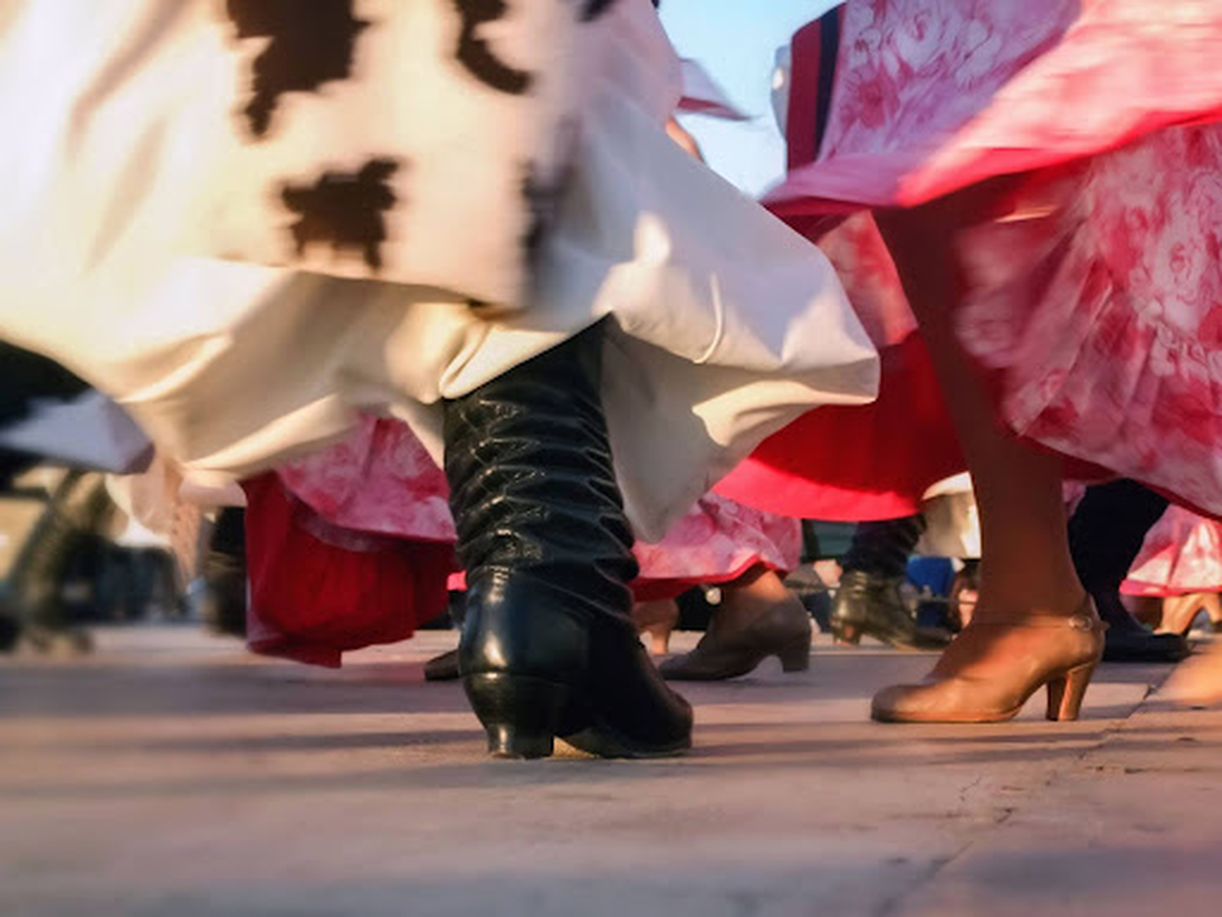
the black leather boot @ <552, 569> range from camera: 189 cm.
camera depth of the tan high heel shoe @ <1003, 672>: 238 cm.
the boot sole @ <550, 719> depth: 189 cm.
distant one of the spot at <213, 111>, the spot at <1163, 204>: The spot at <1163, 204>.
